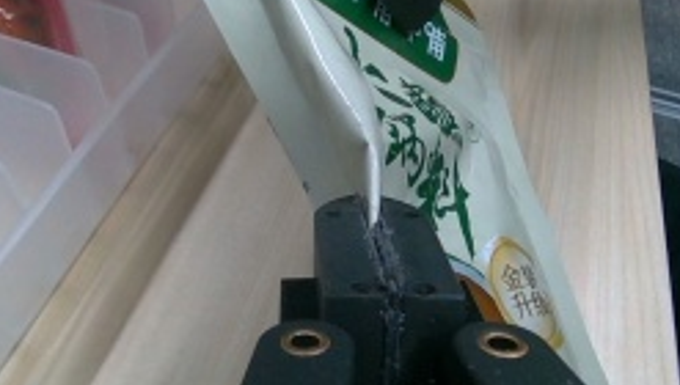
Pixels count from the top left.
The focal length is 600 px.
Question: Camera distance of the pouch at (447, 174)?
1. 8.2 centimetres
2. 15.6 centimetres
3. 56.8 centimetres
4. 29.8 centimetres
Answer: 2

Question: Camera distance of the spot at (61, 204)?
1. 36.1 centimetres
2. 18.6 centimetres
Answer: 2

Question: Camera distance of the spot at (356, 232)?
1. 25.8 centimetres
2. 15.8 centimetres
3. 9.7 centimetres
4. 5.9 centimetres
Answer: 3

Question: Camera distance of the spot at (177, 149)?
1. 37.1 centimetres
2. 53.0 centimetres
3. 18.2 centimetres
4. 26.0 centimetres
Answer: 4

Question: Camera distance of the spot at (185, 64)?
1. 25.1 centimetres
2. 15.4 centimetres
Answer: 1

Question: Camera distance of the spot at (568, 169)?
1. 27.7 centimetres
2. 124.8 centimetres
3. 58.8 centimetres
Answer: 1

